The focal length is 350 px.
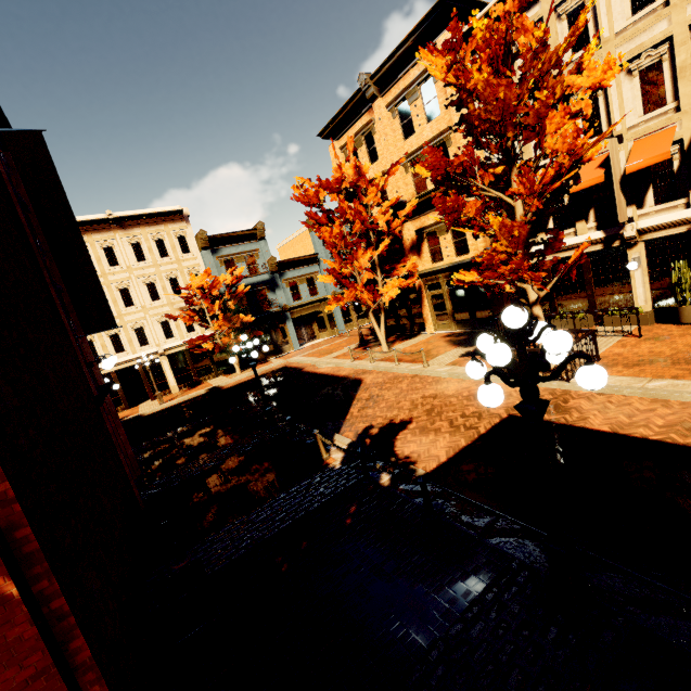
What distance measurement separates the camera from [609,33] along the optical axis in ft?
38.4

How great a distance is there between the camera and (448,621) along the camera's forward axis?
441cm

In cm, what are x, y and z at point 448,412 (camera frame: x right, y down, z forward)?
(313, 206, 1058)

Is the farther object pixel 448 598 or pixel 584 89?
pixel 584 89

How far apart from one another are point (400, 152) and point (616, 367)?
52.7 ft

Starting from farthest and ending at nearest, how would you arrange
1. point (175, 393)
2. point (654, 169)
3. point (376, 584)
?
point (175, 393) > point (654, 169) > point (376, 584)

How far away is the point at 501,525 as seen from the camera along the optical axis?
5632 mm

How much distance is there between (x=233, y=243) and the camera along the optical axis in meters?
29.0

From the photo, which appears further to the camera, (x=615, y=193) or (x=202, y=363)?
(x=202, y=363)

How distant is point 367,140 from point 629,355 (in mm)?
18836

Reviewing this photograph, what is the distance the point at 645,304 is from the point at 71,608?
17.7 m

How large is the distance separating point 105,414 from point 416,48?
20780 millimetres

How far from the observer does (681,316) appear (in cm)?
1182

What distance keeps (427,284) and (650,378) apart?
1361cm

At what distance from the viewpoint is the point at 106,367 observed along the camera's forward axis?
922 centimetres

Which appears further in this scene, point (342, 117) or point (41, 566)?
point (342, 117)

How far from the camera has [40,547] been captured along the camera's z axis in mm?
2996

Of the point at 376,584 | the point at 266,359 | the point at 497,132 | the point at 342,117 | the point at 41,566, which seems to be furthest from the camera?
the point at 266,359

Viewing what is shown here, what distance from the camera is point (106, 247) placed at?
24.7 metres

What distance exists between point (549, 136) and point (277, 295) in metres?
24.4

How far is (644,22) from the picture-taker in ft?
36.0

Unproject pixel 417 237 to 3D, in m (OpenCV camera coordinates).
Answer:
(4.32, -6.56, 21.06)

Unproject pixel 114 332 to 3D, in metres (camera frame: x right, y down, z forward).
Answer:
(-16.61, -0.92, 24.89)
